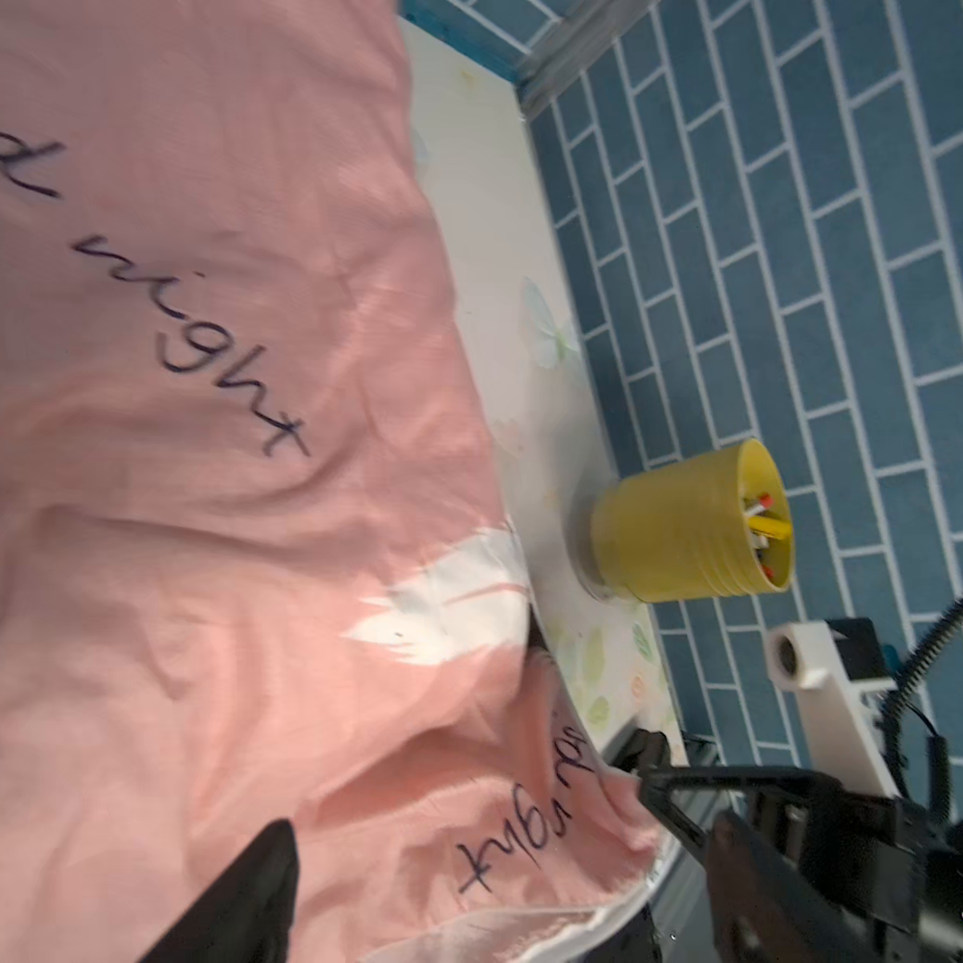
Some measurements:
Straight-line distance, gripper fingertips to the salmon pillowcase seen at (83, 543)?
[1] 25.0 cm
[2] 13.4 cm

[2]

